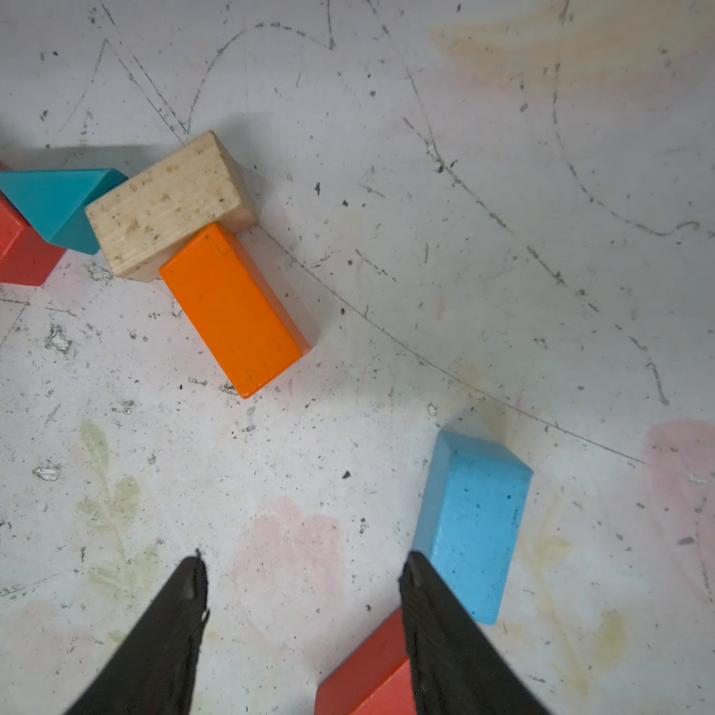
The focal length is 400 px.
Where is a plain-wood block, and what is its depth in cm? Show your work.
Position in the image: (186, 195)
Endpoints: (146, 169), (186, 242)
Size in the image = sqrt((186 - 146)**2 + (242 - 169)**2) = 83 px
Physical size ~ 3.1 cm
Distance from the camera = focal length * physical size / size in the image = 400 * 3.1 / 83 = 14.9 cm
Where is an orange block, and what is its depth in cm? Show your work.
Position in the image: (218, 286)
Endpoints: (190, 242), (277, 375)
Size in the image = sqrt((277 - 190)**2 + (375 - 242)**2) = 159 px
Physical size ~ 5.9 cm
Distance from the camera = focal length * physical size / size in the image = 400 * 5.9 / 159 = 14.8 cm
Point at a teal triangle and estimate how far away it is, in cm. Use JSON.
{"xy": [51, 197], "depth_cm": 16.2}
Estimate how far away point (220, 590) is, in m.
0.194
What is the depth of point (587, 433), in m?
0.168
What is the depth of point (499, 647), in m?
0.178
